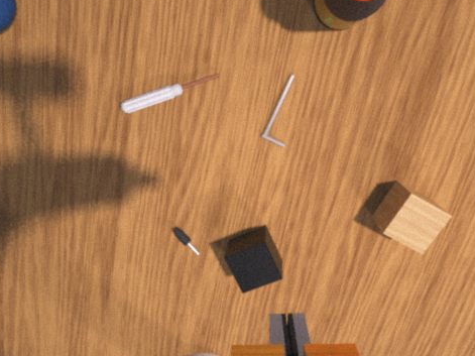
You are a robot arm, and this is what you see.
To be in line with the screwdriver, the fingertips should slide 4 inches to the left.
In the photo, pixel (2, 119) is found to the left of the gripper.
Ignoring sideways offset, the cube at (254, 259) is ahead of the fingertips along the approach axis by 9 inches.
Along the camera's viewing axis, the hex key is 14 inches out.
